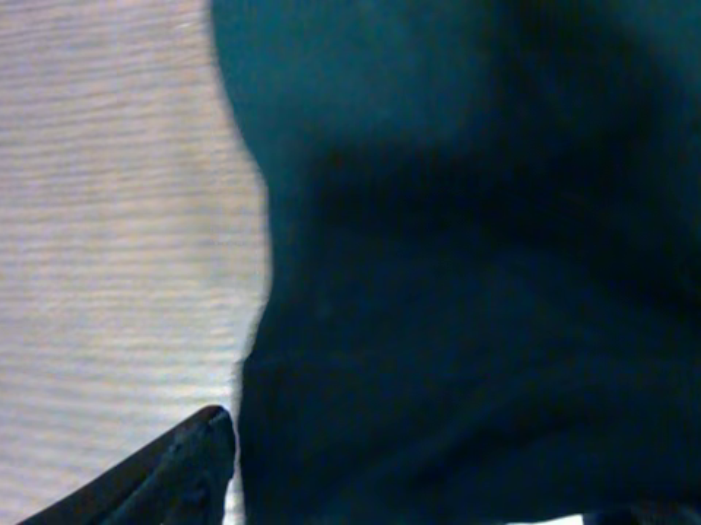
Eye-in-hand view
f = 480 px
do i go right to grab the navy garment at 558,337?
Yes.
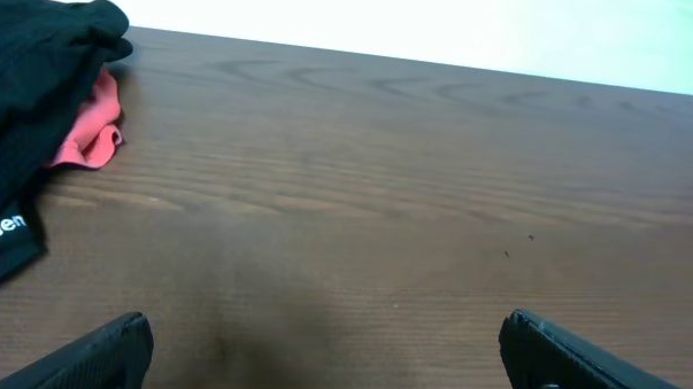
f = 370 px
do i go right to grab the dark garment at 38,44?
No.
